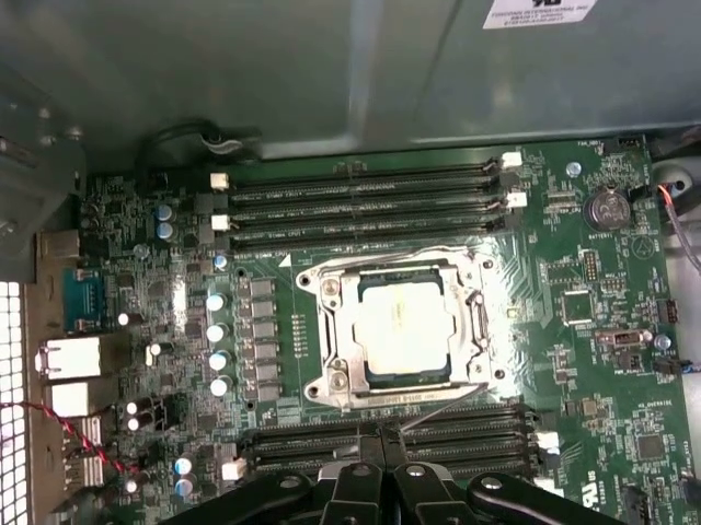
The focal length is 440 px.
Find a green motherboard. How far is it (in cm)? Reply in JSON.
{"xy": [312, 295], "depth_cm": 22.1}
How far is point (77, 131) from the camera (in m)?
0.170
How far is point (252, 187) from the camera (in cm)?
22.1
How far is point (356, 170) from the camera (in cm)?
22.6
